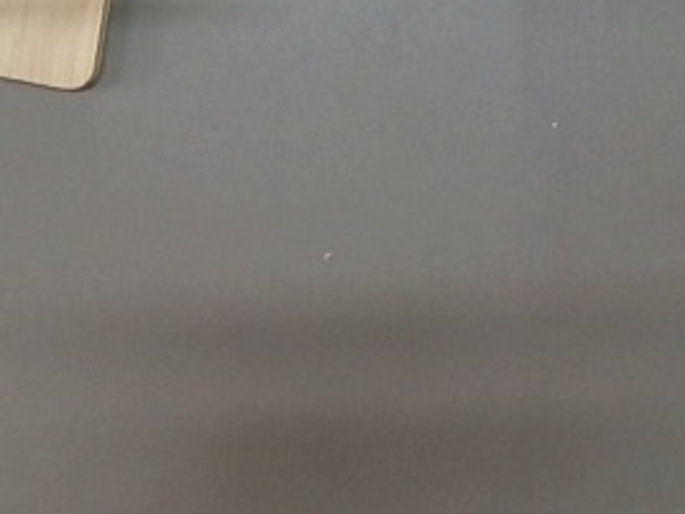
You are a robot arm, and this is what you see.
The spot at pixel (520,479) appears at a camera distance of 22.6 in.
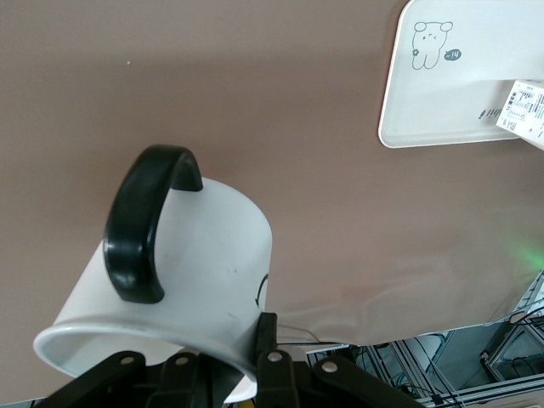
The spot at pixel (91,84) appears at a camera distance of 16.0 in.
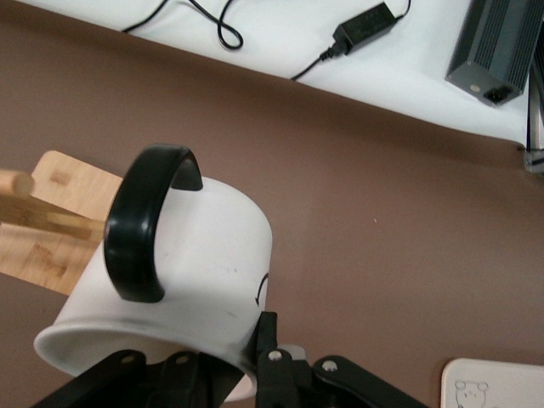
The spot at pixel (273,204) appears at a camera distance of 19.1 in.
